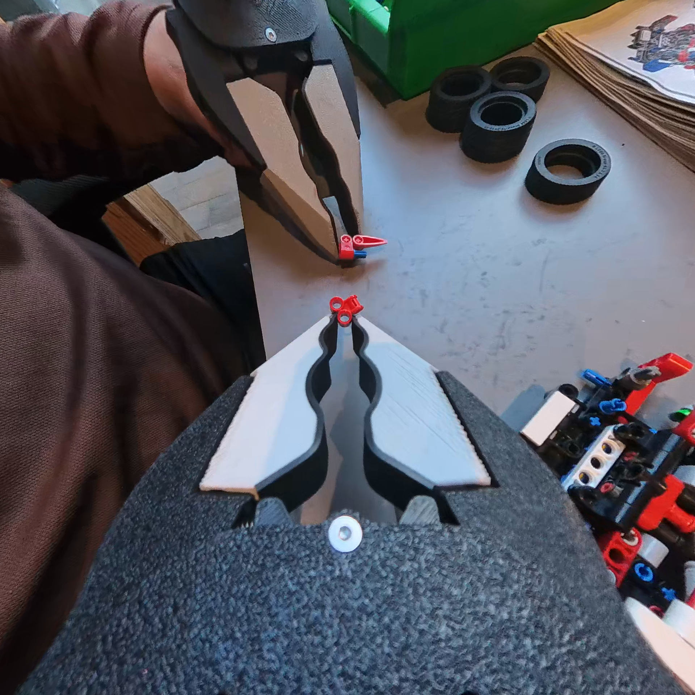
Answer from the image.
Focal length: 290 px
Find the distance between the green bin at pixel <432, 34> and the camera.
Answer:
Looks like 0.21m.
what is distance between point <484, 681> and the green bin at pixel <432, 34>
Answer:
~0.33m
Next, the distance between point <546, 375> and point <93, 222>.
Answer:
Straight line: 0.50m.
